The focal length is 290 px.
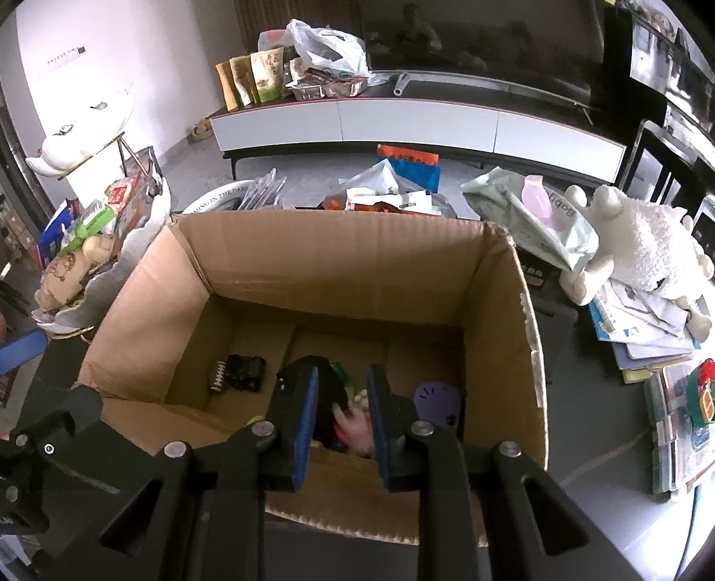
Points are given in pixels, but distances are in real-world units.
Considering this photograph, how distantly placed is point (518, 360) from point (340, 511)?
9.3 cm

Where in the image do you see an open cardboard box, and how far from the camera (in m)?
(341,266), 0.177 m

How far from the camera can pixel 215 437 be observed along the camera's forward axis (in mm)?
115

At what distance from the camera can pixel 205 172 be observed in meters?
1.590

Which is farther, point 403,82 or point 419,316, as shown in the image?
point 403,82

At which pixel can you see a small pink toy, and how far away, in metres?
[356, 429], 0.179 metres

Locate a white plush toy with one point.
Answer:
[646,252]

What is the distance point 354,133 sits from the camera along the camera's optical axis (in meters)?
1.101

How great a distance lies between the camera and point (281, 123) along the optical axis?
1104 mm

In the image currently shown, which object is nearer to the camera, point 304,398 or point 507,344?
point 304,398

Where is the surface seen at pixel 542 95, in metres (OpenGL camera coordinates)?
(0.923, 0.956, -0.958)

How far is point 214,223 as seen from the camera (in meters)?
0.178

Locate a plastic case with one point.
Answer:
(684, 431)

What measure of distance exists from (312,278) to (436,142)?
111.6 centimetres

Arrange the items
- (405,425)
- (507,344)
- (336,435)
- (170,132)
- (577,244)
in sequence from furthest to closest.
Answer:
(170,132)
(577,244)
(336,435)
(507,344)
(405,425)

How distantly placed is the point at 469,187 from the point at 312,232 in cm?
19.5

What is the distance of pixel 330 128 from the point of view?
1095mm

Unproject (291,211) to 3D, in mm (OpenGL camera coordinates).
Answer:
(-39, 46, -163)

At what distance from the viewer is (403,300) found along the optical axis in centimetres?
18.2

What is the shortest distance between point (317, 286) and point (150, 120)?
103.48 inches

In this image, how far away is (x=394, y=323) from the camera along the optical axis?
0.197 metres
